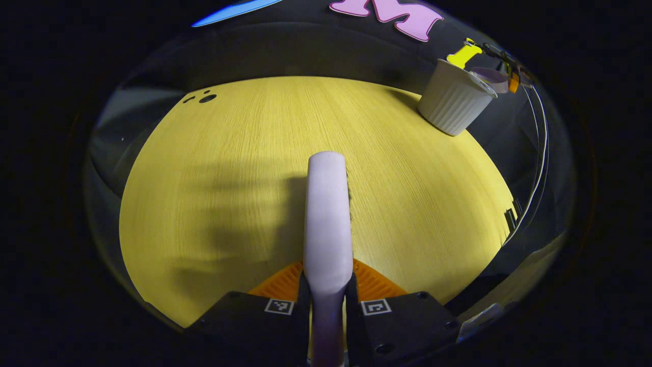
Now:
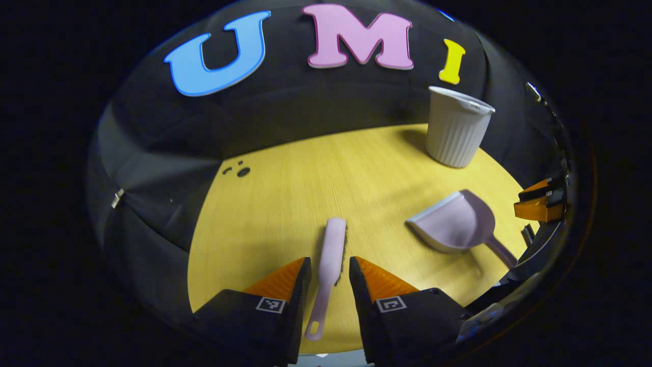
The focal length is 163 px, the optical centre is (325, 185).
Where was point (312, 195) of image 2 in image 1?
[294, 123]
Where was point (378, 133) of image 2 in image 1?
[370, 86]
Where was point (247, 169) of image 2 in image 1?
[213, 96]
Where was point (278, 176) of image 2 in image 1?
[251, 104]
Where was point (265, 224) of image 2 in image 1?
[223, 153]
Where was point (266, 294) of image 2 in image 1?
on the gripper
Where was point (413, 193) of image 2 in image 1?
[414, 144]
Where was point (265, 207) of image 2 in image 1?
[227, 133]
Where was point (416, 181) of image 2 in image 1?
[415, 134]
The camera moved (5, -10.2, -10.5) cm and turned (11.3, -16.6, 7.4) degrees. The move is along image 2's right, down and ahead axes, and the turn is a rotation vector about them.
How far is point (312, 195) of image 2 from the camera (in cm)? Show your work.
Match in image 1: (294, 123)
Lens distortion: too large to triangulate
Depth by eye ≈ 42.0 cm
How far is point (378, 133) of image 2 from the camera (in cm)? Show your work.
Match in image 1: (370, 86)
Lens distortion: too large to triangulate
Depth by eye ≈ 60.9 cm
